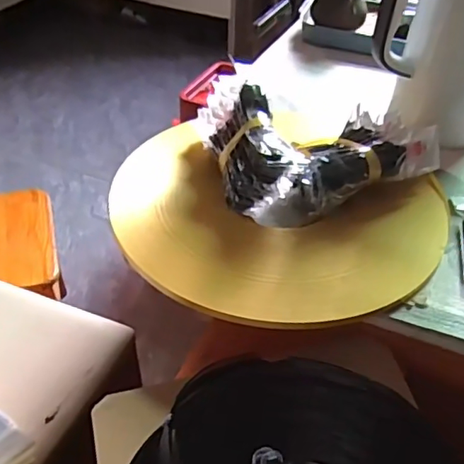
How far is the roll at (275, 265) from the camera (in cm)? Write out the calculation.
Edge pixels: (108, 191), (438, 267)
Physical size ≈ 39.4 cm
Size in the image = √((438 − 108)² + (267 − 191)²) = 339 px
Focal length ≈ 530 px
Depth = focal length × physical size / size in the image = 530 × 39.4 / 339 = 61.6 cm
